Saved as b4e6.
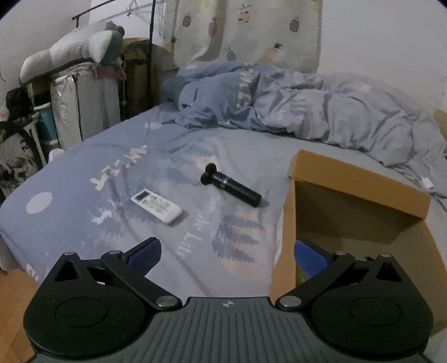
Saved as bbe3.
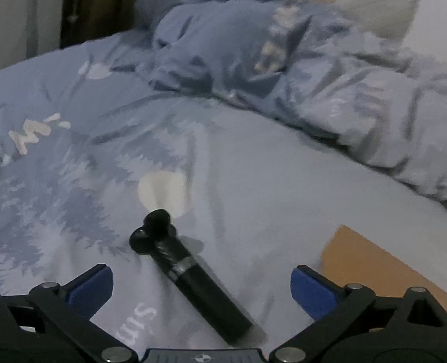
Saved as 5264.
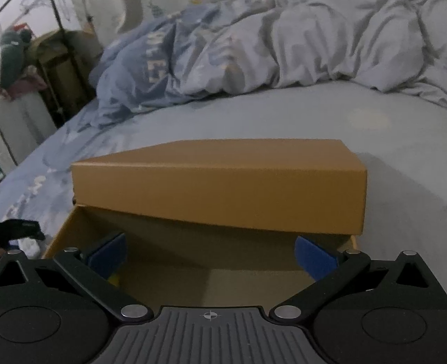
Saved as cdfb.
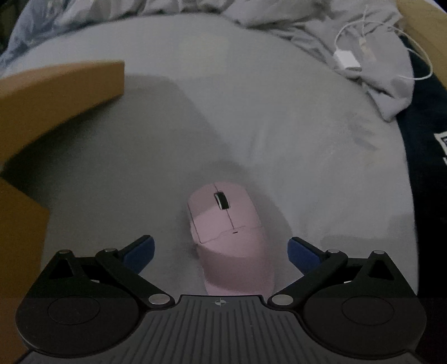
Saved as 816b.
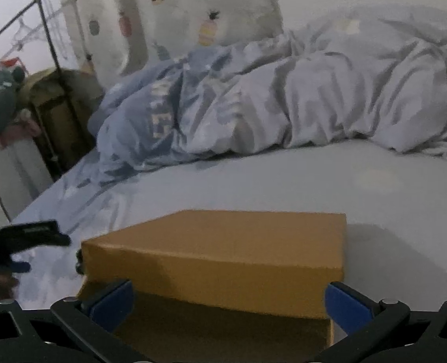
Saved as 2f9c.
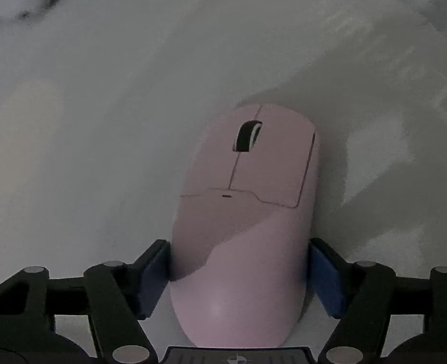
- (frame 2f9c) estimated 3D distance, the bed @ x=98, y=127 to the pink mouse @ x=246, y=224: 12.5 cm.
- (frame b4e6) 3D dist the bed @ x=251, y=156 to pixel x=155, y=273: 44.4 cm.
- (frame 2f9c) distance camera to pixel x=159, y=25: 21.8 cm.
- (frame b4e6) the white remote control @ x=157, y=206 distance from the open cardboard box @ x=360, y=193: 36.5 cm.
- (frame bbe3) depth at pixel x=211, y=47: 56.1 cm.
